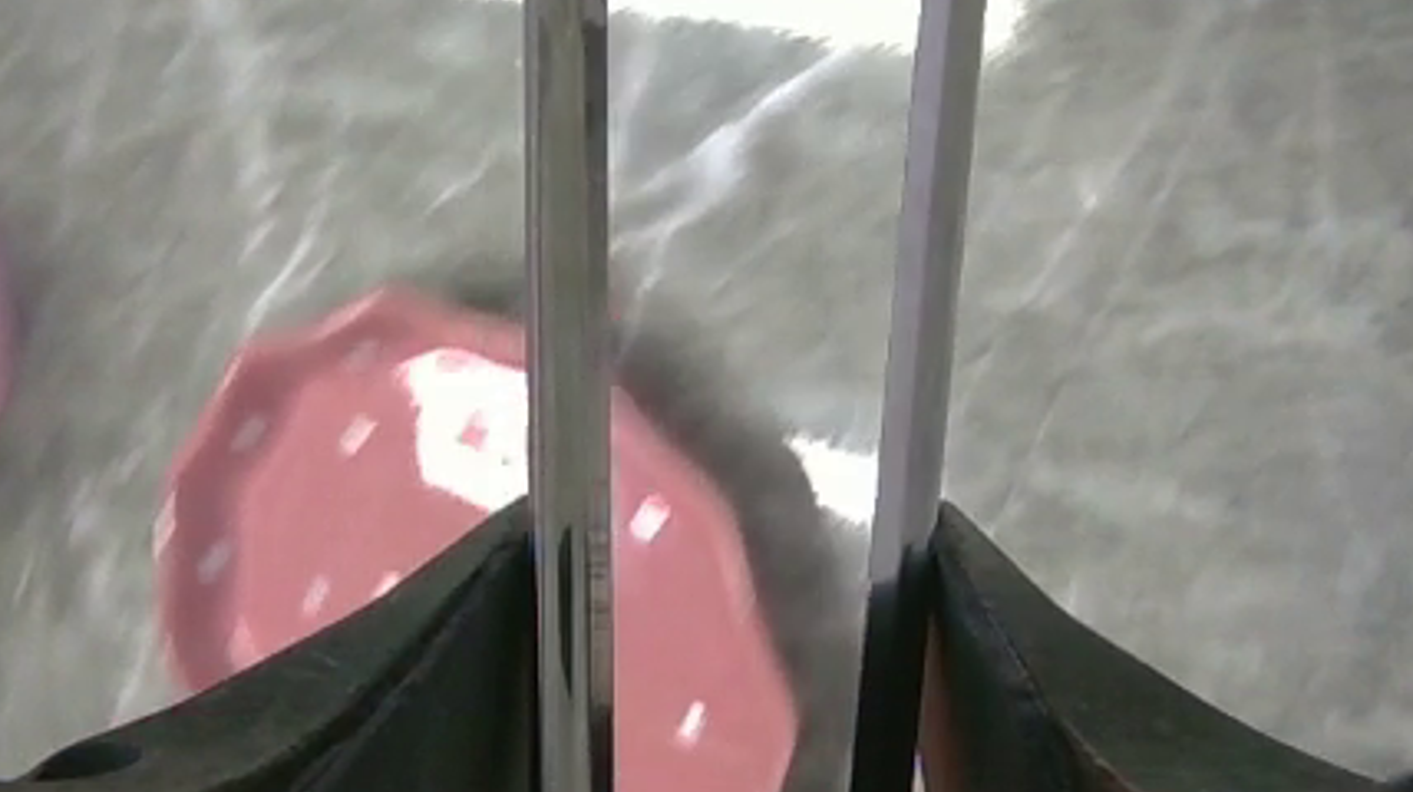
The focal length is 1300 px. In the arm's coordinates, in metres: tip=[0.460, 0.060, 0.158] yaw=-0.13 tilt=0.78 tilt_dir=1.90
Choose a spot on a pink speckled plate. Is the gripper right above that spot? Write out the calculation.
Pink speckled plate: at (361, 440)
Going straight down, the gripper lands at: (1027, 336)
Gap right in the picture ~ -0.173 m
Gap up in the picture ~ -0.039 m
Picture right, in the arm's axes = (cos(yaw), sin(yaw)) = (cos(-0.13), sin(-0.13)) = (0.992, -0.130)
Picture up, in the arm's axes = (-sin(yaw), cos(yaw)) = (0.130, 0.992)
Move = gap right * picture right + gap up * picture up = -0.173 * (0.992, -0.130) + (-0.039) * (0.130, 0.992) = (-0.177, -0.016) m
New position = tip + move = (0.460, 0.060) + (-0.177, -0.016) = (0.283, 0.044) m
Length of the move = sqrt((-0.177)**2 + (-0.016)**2) = 0.178 m
Lined up (within 0.02 m)? 0.178 >= 0.02, so no
